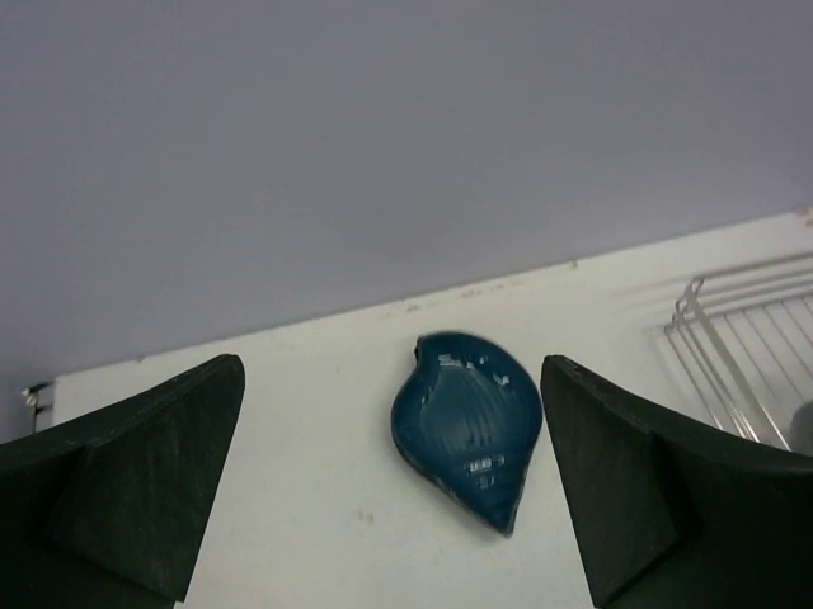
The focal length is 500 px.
Operator: Forward distance along the gripper's axis, fingertips to the blue leaf dish located at (466, 411)?
A) 3.4 inches B) 6.7 inches C) 0.8 inches D) 1.7 inches
Robot: B
Operator: The blue leaf dish located at (466, 411): left or right of the hand?
A) left B) right
Robot: B
